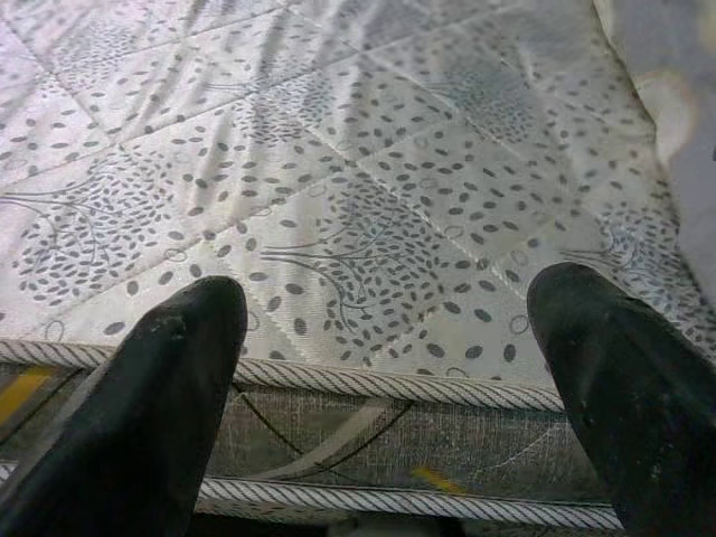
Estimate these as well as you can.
Question: Farther one, the surface at <114, 120> or the surface at <349, 47>?
Answer: The farther one is the surface at <349, 47>.

Question: Range to the surface at <152, 212>?
Answer: The surface at <152, 212> sits about 10 in away.

Question: Depth of the surface at <18, 470> from the viewer?
Answer: 2 in, roughly.

Question: Depth estimate for the surface at <367, 431>, please.
Answer: About 8 in from the camera.

Question: Distance of the surface at <592, 20> from the lens?
Answer: The surface at <592, 20> sits about 17 in away.

Question: Is the surface at <216, 303> less than 2 in out from the lens? Answer yes or no.
Answer: no

